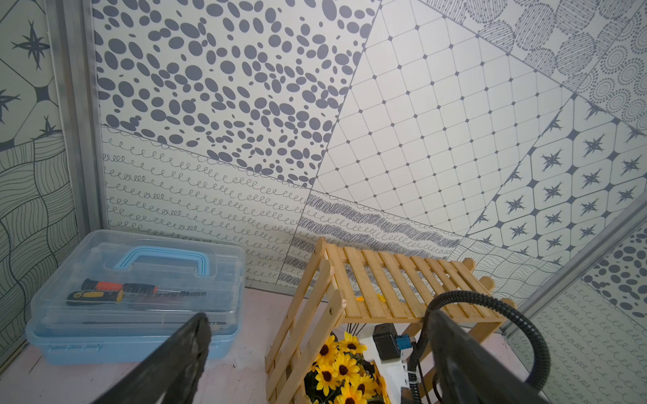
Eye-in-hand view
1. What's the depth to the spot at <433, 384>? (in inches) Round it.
Roughly 12 in.
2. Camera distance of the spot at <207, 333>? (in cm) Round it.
Depth: 9 cm.
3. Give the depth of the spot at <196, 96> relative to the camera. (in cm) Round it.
Around 38 cm.
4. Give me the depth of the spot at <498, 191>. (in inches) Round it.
21 in.
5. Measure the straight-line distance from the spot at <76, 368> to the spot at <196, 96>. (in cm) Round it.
I'd say 42 cm.
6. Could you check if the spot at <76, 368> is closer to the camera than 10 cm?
Nope
